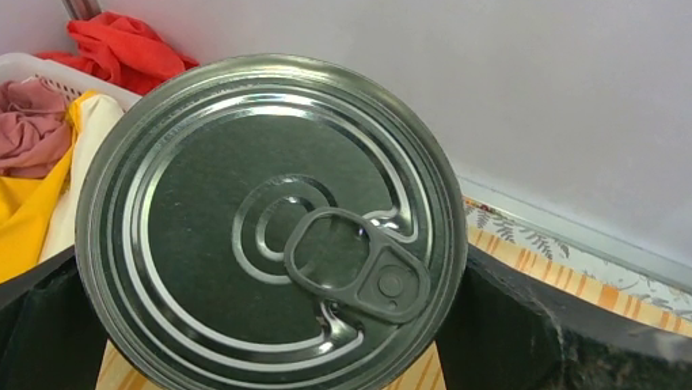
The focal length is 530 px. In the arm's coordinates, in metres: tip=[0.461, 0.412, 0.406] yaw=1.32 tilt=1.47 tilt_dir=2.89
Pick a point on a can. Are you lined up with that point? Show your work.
Can: at (272, 224)
Going straight down, the gripper lands at: (272, 237)
Offset right in the image: about 0.002 m
Offset up in the image: about -0.011 m (as if seen from straight overhead; perspective puts the point's pixel above the landing spot)
Image right, in the arm's axes = (cos(yaw), sin(yaw)) = (cos(1.32), sin(1.32)) = (0.248, 0.969)
Image up, in the arm's axes = (-sin(yaw), cos(yaw)) = (-0.969, 0.248)
Move = offset right * image right + offset up * image up = 0.002 * (0.248, 0.969) + (-0.011) * (-0.969, 0.248) = (0.011, -0.001) m
Goal = tip + move = (0.461, 0.412) + (0.011, -0.001) = (0.472, 0.411) m
Distance to move = sqrt(0.011^2 + (-0.001)^2) = 0.011 m
Lined up (within 0.02 m)? 0.011 < 0.02, so yes
